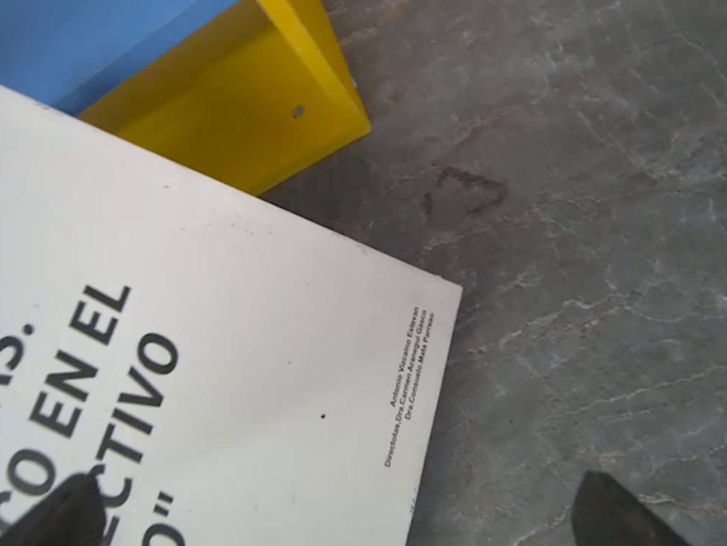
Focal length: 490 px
(1) Determine if the end effector, advanced 10 centimeters along its pointing direction, would still be short of the large white book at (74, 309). Reply YES or NO.
Solution: NO.
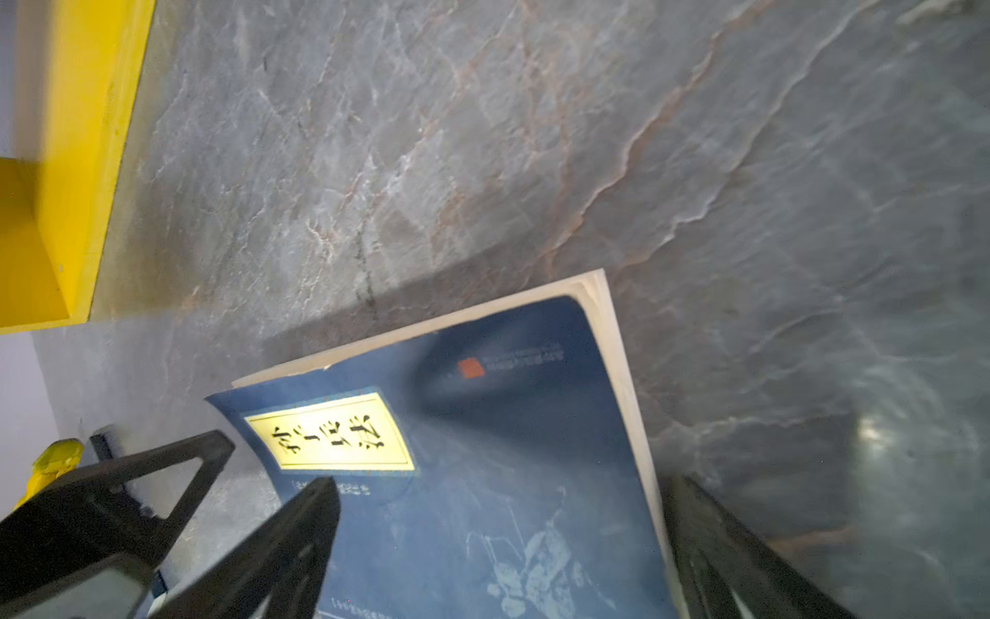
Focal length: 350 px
(2) Determine if the end effector, advanced 4 centimeters along its pointing direction, would still be short of the navy labelled book. Reply YES or NO.
Solution: NO.
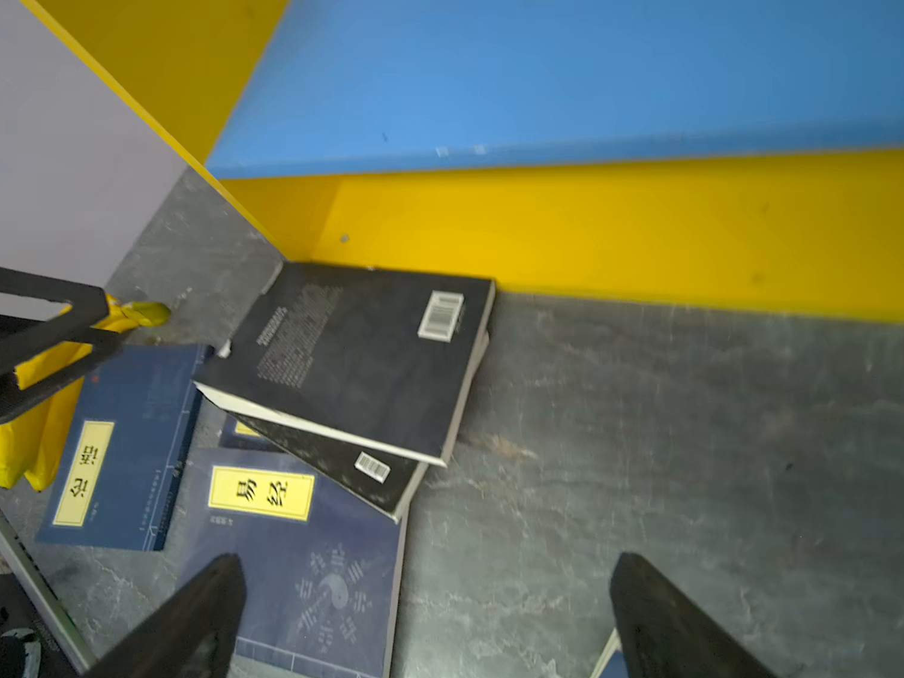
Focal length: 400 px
(3) Determine if the end effector, advanced 10 centimeters along its pointing direction, would still be short of the cover at (130, 433). Reply YES or NO.
Solution: YES.
